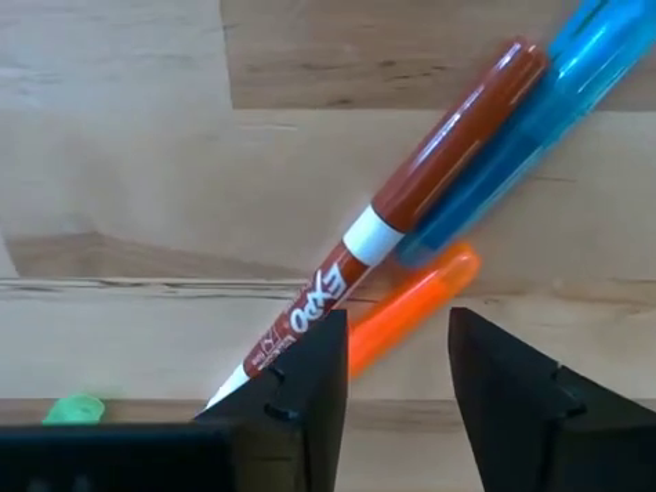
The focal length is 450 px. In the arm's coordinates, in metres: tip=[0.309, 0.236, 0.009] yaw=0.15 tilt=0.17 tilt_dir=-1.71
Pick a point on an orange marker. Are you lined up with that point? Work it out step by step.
Orange marker: at (390, 319)
Going straight down, the gripper lands at: (401, 290)
Error right in the image ≈ -0.003 m
Error up in the image ≈ -0.010 m
Image right, in the arm's axes = (cos(yaw), sin(yaw)) = (cos(0.15), sin(0.15)) = (0.989, 0.149)
Image up, in the arm's axes = (-sin(yaw), cos(yaw)) = (-0.149, 0.989)
Move = error right * image right + error up * image up = -0.003 * (0.989, 0.149) + (-0.010) * (-0.149, 0.989) = (-0.001, -0.010) m
Goal = tip + move = (0.309, 0.236) + (-0.001, -0.010) = (0.308, 0.226) m
Length of the move = sqrt((-0.001)^2 + (-0.010)^2) = 0.010 m
Lined up (within 0.02 m)? 0.010 < 0.02, so yes
